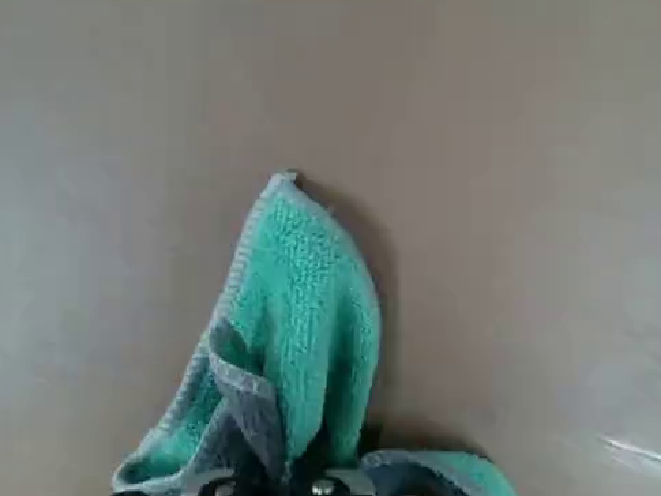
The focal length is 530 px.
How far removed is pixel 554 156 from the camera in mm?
142

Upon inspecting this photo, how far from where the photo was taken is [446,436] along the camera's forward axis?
15.7 cm

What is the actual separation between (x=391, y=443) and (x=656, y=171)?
106 millimetres

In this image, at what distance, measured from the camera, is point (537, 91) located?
0.458ft

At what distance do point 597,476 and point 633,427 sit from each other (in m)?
0.018

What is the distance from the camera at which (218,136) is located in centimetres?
15.2

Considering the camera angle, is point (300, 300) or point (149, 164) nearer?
point (300, 300)

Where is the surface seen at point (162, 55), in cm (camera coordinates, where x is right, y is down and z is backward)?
(-4.8, -5.5, -15.0)

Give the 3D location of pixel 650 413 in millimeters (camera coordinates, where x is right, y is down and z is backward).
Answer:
(90, 47, -148)

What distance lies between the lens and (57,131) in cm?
15.7

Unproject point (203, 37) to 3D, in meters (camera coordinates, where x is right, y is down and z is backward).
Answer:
(-0.036, -0.059, -0.148)

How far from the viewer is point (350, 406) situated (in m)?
0.137

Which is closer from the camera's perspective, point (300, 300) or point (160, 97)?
point (300, 300)

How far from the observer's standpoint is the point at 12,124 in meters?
0.159

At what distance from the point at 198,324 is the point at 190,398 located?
2.6 centimetres

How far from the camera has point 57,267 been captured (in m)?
0.164

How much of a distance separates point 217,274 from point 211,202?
0.022 metres

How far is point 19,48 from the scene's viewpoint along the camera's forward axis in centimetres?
15.5

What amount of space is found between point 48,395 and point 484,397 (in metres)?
0.140

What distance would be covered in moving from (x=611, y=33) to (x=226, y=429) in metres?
0.138

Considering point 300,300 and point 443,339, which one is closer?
point 300,300
